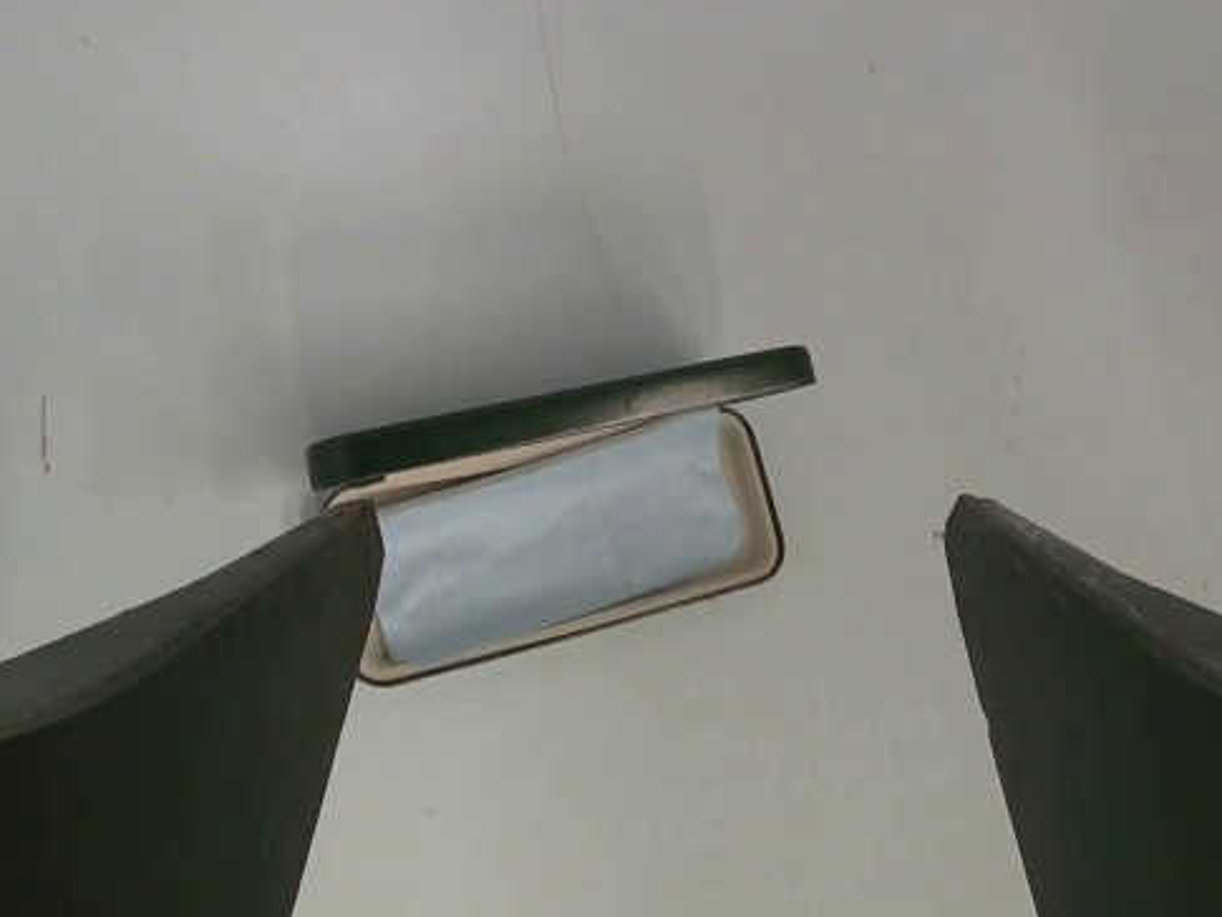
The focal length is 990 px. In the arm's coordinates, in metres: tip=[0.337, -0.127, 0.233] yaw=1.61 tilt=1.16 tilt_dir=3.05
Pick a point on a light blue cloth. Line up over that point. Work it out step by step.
Light blue cloth: pixel (502, 558)
Spot straight below the gripper: (483, 582)
Error right in the picture ~ 0.006 m
Error up in the picture ~ 0.009 m
Picture right, in the arm's axes = (cos(yaw), sin(yaw)) = (cos(1.61), sin(1.61)) = (-0.039, 0.999)
Picture up, in the arm's axes = (-sin(yaw), cos(yaw)) = (-0.999, -0.039)
Move = error right * picture right + error up * picture up = 0.006 * (-0.039, 0.999) + 0.009 * (-0.999, -0.039) = (-0.009, 0.006) m
Target = tip + move = (0.337, -0.127) + (-0.009, 0.006) = (0.328, -0.121) m
Length of the move = sqrt((-0.009)**2 + 0.006**2) = 0.011 m
Lined up before moving (within 0.02 m)? 0.011 < 0.02, so yes
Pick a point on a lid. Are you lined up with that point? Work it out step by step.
Lid: pixel (621, 401)
Spot straight below the gripper: (483, 582)
Error right in the picture ~ 0.029 m
Error up in the picture ~ 0.049 m
Picture right, in the arm's axes = (cos(yaw), sin(yaw)) = (cos(1.61), sin(1.61)) = (-0.039, 0.999)
Picture up, in the arm's axes = (-sin(yaw), cos(yaw)) = (-0.999, -0.039)
Move = error right * picture right + error up * picture up = 0.029 * (-0.039, 0.999) + 0.049 * (-0.999, -0.039) = (-0.050, 0.027) m
Target = tip + move = (0.337, -0.127) + (-0.050, 0.027) = (0.287, -0.100) m
Length of the move = sqrt((-0.050)**2 + 0.027**2) = 0.057 m
Lined up (within 0.02 m)? 0.057 >= 0.02, so no
